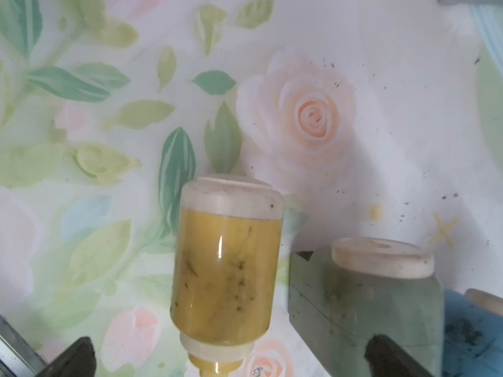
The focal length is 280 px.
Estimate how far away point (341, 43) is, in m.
0.211
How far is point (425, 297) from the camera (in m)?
0.131
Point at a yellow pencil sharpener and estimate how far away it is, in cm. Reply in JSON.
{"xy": [225, 274], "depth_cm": 11.5}
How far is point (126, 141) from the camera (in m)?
0.186
